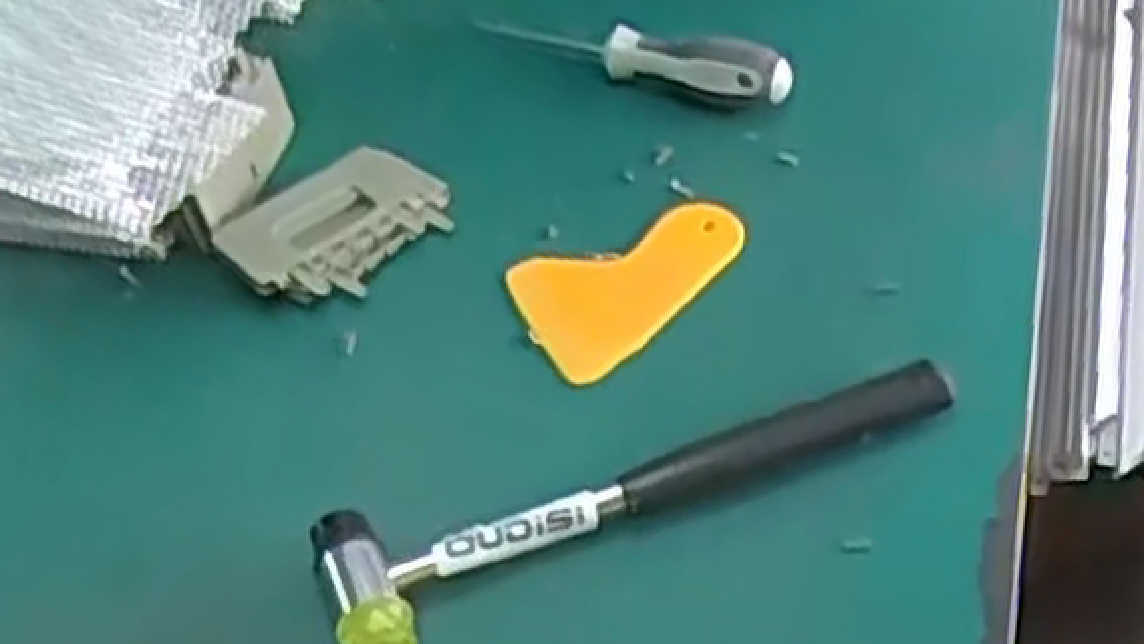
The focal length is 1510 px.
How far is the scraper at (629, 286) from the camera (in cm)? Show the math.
Opposite edges: (527, 334), (744, 225)
Actual span ≈ 10.2 cm
Span in pixels = √((744 - 527)² + (334 - 225)²) = 243 px
Distance from the camera = focal length × actual span / span in pixels = 1510 × 10.2 / 243 = 63.4 cm
